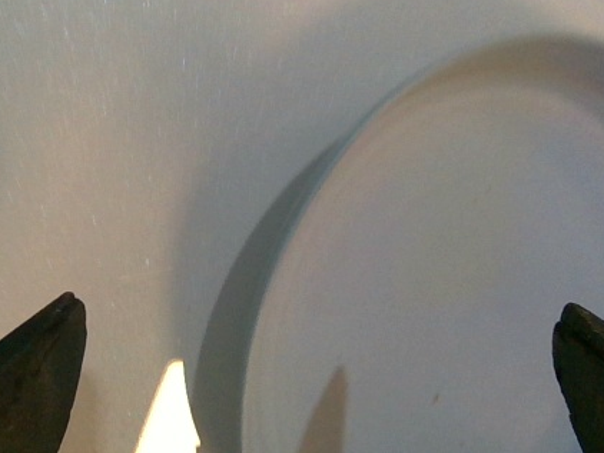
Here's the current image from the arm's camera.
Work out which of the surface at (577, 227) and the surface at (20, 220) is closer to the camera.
the surface at (20, 220)
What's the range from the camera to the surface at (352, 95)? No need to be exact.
~7 in
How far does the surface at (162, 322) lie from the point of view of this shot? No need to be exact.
~7 in
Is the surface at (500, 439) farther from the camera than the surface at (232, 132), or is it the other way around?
the surface at (500, 439)
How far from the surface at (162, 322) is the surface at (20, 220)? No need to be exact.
~2 in
